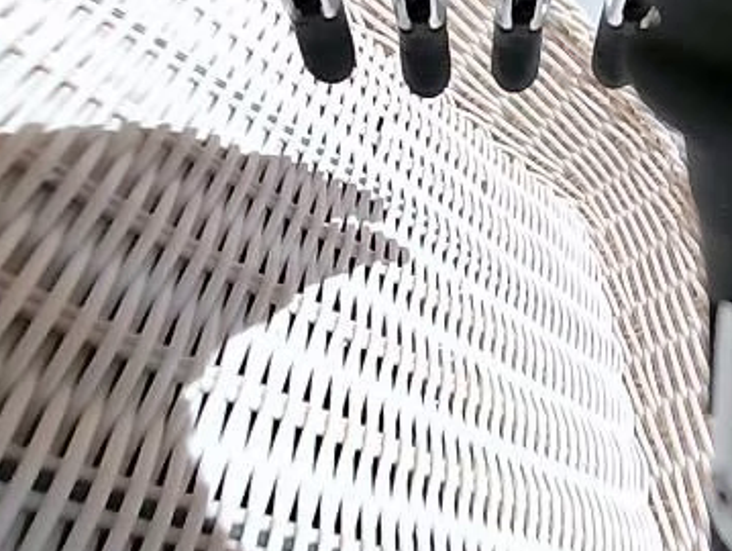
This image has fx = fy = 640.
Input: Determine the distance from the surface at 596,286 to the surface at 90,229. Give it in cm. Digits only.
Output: 22.7
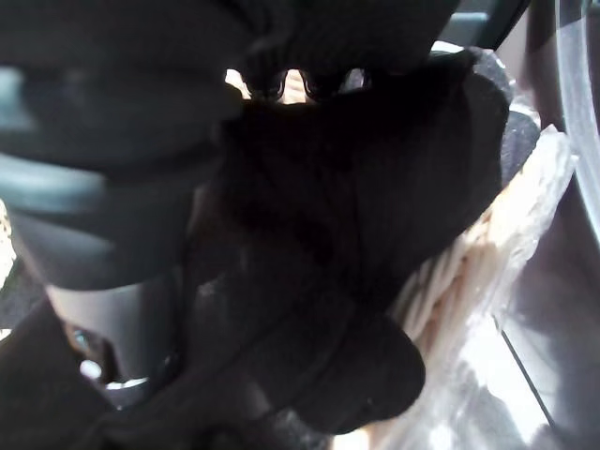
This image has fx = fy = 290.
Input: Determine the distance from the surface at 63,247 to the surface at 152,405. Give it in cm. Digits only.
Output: 5.4
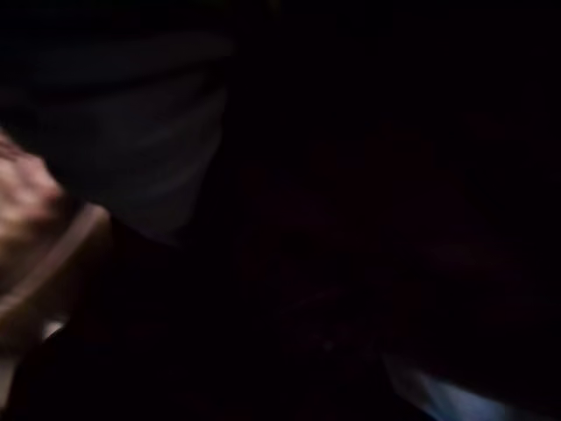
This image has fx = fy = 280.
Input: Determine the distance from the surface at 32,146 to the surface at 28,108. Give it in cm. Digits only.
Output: 2.3
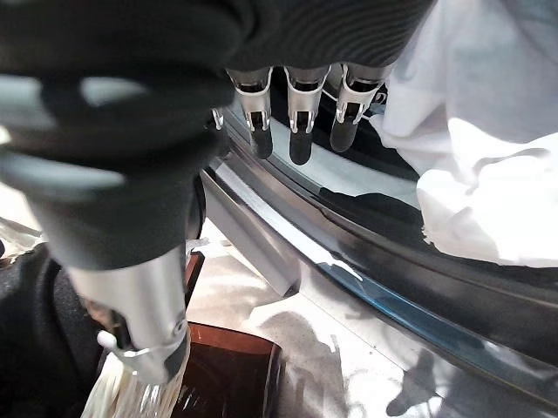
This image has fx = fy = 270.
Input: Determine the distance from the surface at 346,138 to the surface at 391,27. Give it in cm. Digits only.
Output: 8.8
